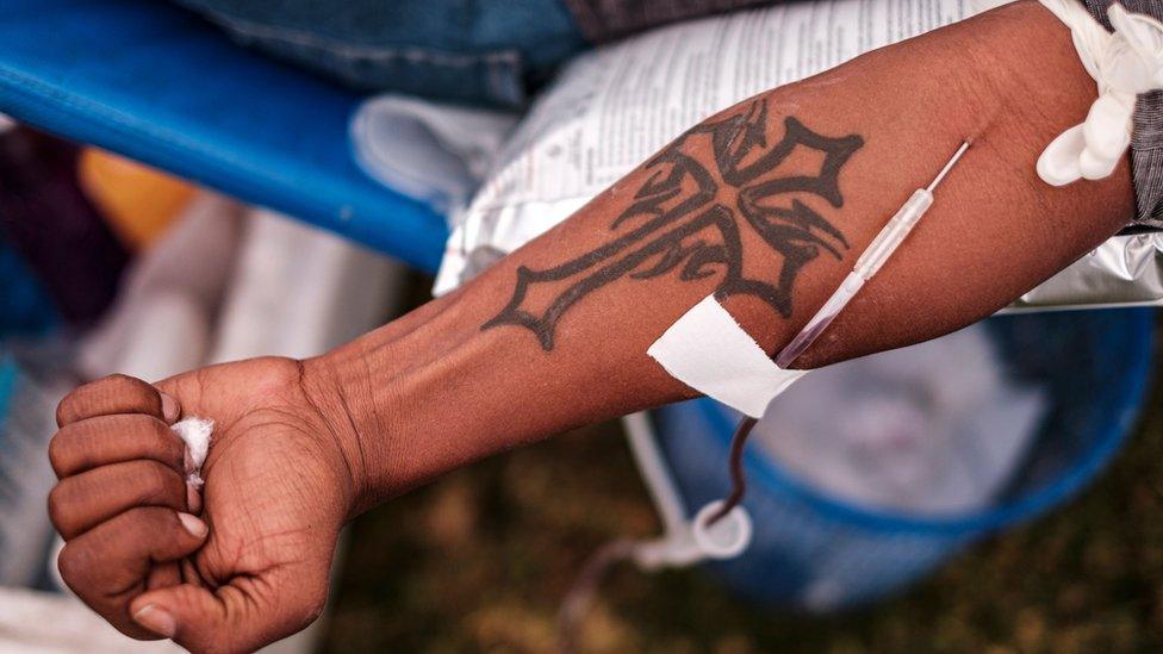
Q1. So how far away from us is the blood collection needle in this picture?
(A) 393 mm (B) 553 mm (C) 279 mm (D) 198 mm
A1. (A)

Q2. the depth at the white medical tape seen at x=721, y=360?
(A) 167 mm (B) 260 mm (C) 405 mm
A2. (C)

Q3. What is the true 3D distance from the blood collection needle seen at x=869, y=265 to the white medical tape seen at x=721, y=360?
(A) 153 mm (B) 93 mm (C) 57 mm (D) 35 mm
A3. (C)

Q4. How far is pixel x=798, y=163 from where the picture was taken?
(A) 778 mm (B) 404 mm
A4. (B)

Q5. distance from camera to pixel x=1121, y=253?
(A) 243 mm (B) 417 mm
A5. (B)

